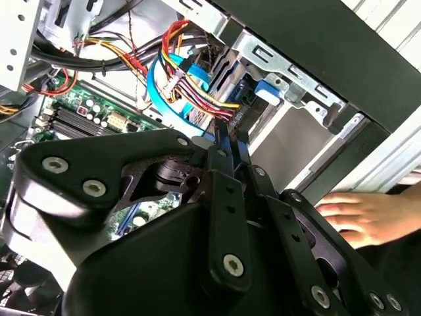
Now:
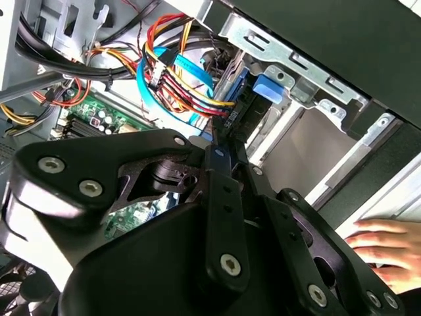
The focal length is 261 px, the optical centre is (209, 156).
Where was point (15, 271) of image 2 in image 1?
[3, 260]
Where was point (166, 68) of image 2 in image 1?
[183, 75]
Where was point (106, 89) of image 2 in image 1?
[93, 78]
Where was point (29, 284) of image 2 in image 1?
[22, 271]
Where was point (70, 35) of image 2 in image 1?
[60, 25]
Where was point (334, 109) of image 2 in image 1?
[318, 109]
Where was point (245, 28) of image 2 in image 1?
[254, 44]
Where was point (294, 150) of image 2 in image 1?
[274, 136]
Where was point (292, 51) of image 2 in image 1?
[290, 64]
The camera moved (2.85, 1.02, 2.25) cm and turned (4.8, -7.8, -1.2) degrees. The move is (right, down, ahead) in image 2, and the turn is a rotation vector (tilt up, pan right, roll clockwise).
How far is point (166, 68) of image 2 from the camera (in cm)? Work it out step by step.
In image 1: (183, 75)
Lens distortion: small
With the camera's turn undone = (183, 75) rotated by (-4.8, 7.8, 1.2) degrees = (220, 99)
Parallax in x = 220 - 166 = 54 px
Pixels from centre = 220 - 209 = 11 px
Depth = (focal length * move right - pixels from centre * move ahead) / parallax = (261 * 2.85 - 11 * 2.25) / 54 = (743.85 - 24.75) / 54 = 719.1 / 54 = 13.3 cm
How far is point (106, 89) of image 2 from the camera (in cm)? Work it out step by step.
In image 1: (93, 78)
Lens distortion: small
With the camera's turn undone = (93, 78) rotated by (-4.8, 7.8, 1.2) degrees = (137, 103)
Parallax in x = 137 - 106 = 31 px
Pixels from centre = 137 - 209 = -72 px
Depth = (focal length * move right - pixels from centre * move ahead) / parallax = (261 * 2.85 - (-72) * 2.25) / 31 = (743.85 - (-162)) / 31 = 905.85 / 31 = 29.2 cm
